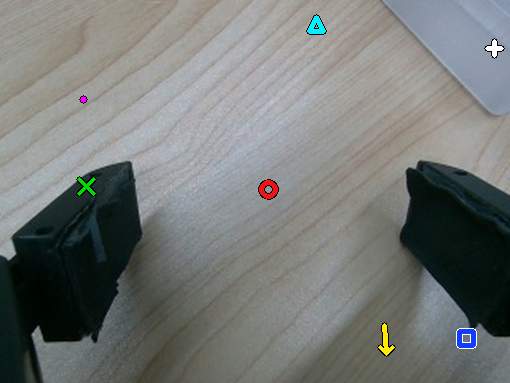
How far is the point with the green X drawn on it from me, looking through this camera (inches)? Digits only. 3.1
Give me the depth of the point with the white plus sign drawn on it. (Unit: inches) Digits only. 4.5
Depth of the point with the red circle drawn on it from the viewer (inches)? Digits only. 4.2
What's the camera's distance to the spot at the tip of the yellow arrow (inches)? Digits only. 3.5
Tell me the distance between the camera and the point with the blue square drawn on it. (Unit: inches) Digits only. 3.6
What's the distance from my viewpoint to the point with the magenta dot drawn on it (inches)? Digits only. 4.7
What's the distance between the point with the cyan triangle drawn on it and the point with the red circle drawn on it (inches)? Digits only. 2.9
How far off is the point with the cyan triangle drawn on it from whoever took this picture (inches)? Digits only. 5.4
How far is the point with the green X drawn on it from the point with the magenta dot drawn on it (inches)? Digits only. 2.2
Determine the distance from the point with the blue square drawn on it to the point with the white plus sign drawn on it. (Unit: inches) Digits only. 3.7
